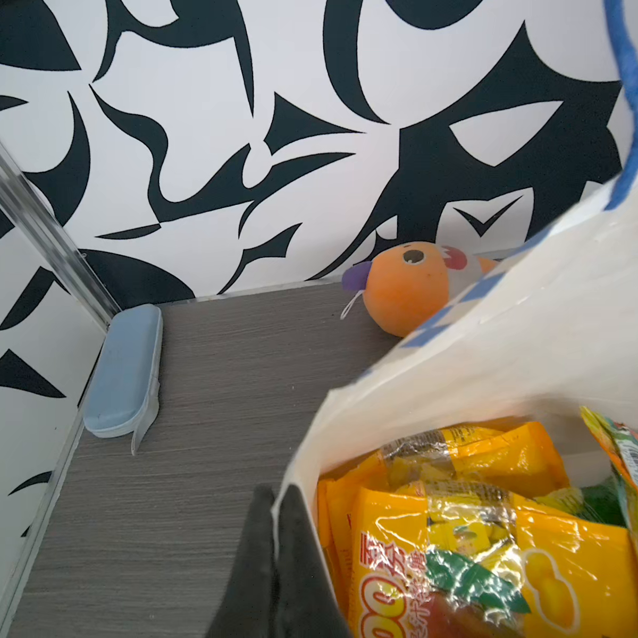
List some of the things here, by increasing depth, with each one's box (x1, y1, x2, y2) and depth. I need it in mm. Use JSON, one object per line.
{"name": "orange plush toy", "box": [342, 242, 496, 337], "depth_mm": 367}
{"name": "light blue case", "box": [83, 305, 163, 454], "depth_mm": 428}

